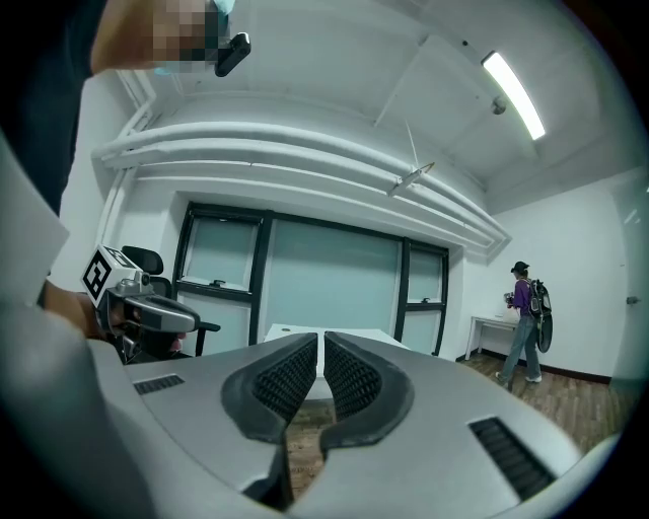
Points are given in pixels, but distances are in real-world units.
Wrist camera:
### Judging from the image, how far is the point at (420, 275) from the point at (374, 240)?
approximately 90 cm

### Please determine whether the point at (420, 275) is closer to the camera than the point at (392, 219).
no

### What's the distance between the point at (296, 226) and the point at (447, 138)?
approximately 268 cm

